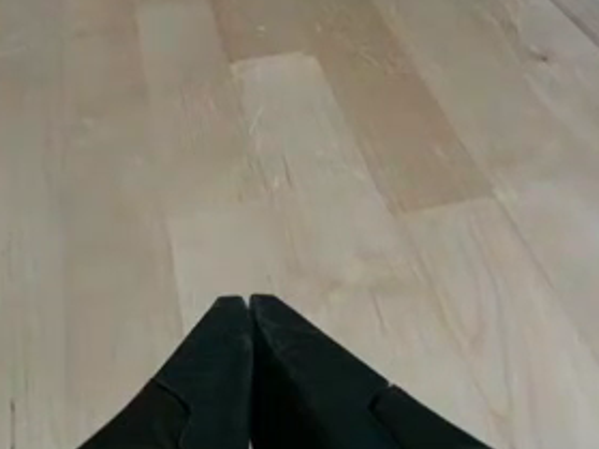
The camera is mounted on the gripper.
the table at pixel x=393, y=93 distance from lens: 373 millimetres
farther one between the surface at x=5, y=56 and the surface at x=426, y=291: the surface at x=5, y=56
front-most of the surface at x=170, y=286, the surface at x=237, y=325: the surface at x=237, y=325
distance from the table at pixel x=393, y=93 to the surface at x=5, y=56: 237 millimetres
the surface at x=170, y=286 distance from the surface at x=129, y=175: 74 millimetres
